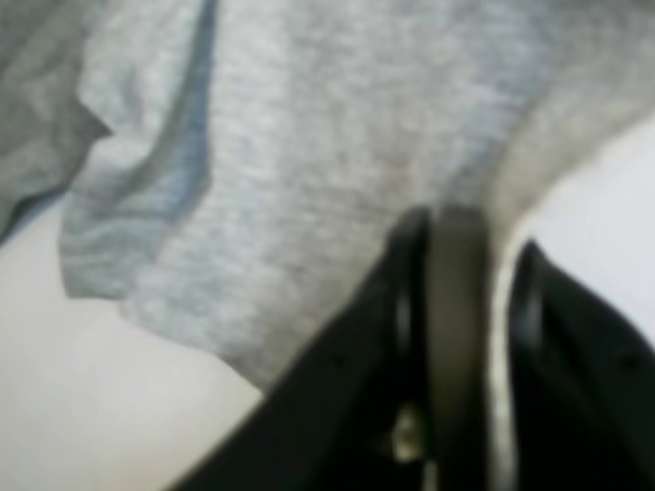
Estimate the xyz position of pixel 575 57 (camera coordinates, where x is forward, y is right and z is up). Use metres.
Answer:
(0.123, 0.044, 0.034)

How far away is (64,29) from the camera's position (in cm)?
26.3

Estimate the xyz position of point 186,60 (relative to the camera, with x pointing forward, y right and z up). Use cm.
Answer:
(19.3, -3.3, 4.6)

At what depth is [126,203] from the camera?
20.7 cm

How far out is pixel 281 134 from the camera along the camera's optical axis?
17.0cm

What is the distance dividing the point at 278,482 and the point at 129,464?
0.207 metres

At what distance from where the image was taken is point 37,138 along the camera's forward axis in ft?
0.927

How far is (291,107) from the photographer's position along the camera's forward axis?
0.554 ft

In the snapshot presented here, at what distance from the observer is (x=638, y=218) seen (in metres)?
0.118

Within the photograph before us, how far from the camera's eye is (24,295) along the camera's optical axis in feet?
1.004

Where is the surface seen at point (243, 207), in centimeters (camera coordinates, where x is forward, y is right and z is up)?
(17.3, -1.8, 0.8)

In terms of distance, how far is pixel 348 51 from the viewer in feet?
0.521

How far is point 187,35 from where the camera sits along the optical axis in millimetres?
191
